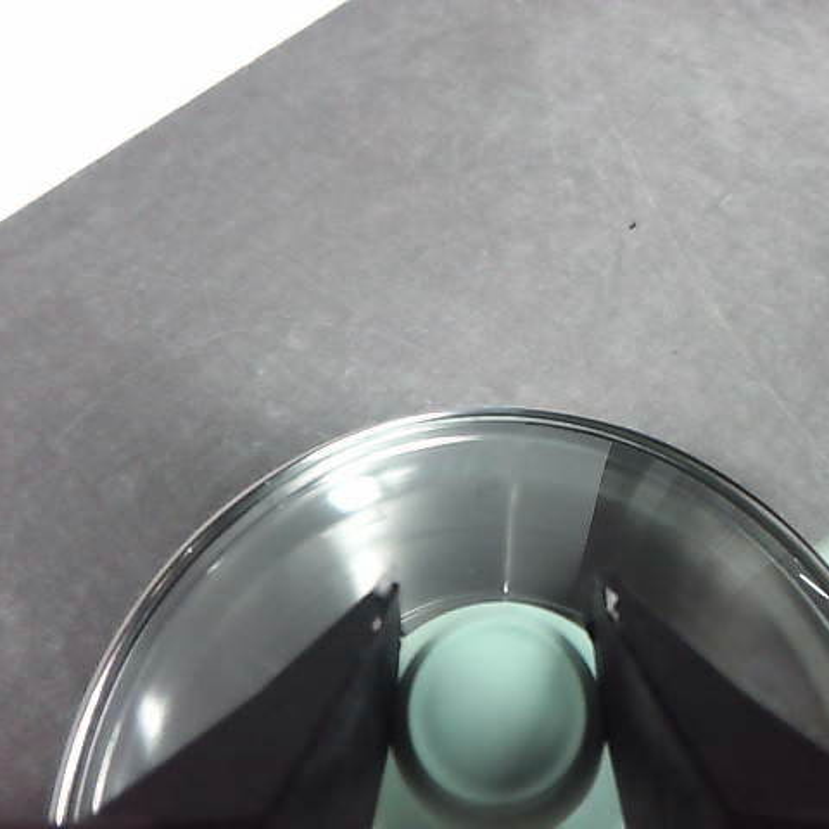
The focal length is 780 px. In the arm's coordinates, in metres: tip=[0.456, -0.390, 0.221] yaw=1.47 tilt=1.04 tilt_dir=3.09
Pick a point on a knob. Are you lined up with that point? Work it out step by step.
Knob: pixel (498, 719)
Going straight down, the gripper lands at: (502, 603)
Error right in the image ≈ 0.000 m
Error up in the image ≈ -0.019 m
Image right, in the arm's axes = (cos(yaw), sin(yaw)) = (cos(1.47), sin(1.47)) = (0.101, 0.995)
Image up, in the arm's axes = (-sin(yaw), cos(yaw)) = (-0.995, 0.101)
Move = error right × image right + error up × image up = 0.000 × (0.101, 0.995) + (-0.019) × (-0.995, 0.101) = (0.019, -0.002) m
Goal = tip + move = (0.456, -0.390) + (0.019, -0.002) = (0.475, -0.392) m
Length of the move = √(0.019² + (-0.002)²) = 0.019 m
Lined up (within 0.02 m)? 0.019 < 0.02, so yes
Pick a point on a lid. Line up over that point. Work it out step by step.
Lid: pixel (451, 517)
Going straight down, the gripper lands at: (502, 603)
Error right in the image ≈ -0.016 m
Error up in the image ≈ 0.048 m
Image right, in the arm's axes = (cos(yaw), sin(yaw)) = (cos(1.47), sin(1.47)) = (0.101, 0.995)
Image up, in the arm's axes = (-sin(yaw), cos(yaw)) = (-0.995, 0.101)
Move = error right × image right + error up × image up = -0.016 × (0.101, 0.995) + 0.048 × (-0.995, 0.101) = (-0.049, -0.011) m
Goal = tip + move = (0.456, -0.390) + (-0.049, -0.011) = (0.407, -0.401) m
Length of the move = √((-0.049)² + (-0.011)²) = 0.050 m
Already lined up (within 0.02 m)? 0.050 ≥ 0.02, so no
